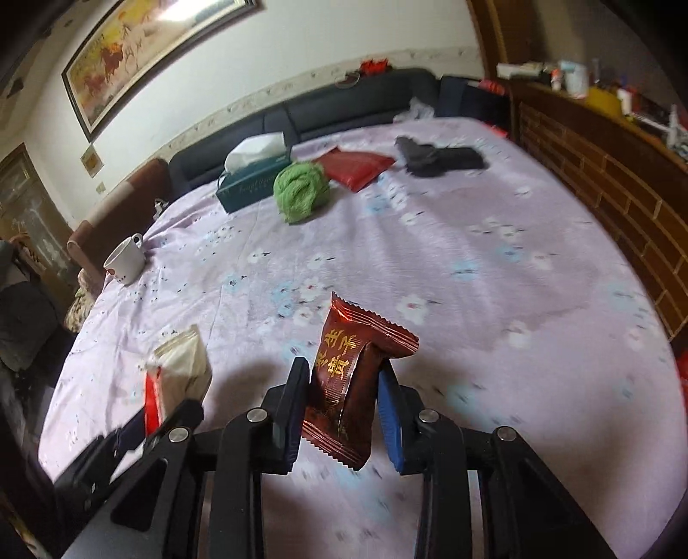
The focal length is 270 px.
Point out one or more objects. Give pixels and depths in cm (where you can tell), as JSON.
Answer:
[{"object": "flat red packet", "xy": [354, 165], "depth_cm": 35.8}, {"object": "green crumpled cloth ball", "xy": [300, 189], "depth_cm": 29.8}, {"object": "wooden cabinet", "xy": [610, 181]}, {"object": "white mug", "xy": [124, 258], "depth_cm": 37.5}, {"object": "teal tissue box", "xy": [254, 176], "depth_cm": 38.1}]

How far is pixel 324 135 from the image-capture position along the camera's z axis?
1.21 m

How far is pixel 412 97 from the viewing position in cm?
101.4

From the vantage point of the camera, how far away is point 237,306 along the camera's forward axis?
0.829ft

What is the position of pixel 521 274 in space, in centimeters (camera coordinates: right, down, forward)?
(14.8, -1.8, 17.7)

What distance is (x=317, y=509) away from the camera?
117mm

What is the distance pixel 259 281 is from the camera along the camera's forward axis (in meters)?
0.27

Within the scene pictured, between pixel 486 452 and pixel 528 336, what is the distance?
123 millimetres

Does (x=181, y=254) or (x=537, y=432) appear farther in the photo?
(x=181, y=254)

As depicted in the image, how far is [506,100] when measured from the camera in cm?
72.9

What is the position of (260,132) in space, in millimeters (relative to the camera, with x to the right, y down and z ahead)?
(-439, -920, 1219)

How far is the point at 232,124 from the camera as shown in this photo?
50.43 inches

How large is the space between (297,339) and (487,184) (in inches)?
11.20

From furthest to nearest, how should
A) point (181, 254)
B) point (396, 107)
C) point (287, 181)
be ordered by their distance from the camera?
point (396, 107)
point (181, 254)
point (287, 181)

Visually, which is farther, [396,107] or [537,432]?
[396,107]

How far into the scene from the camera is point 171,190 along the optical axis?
1.49 meters

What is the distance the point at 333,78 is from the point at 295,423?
169.3 centimetres

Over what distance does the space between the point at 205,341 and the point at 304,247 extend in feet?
0.47
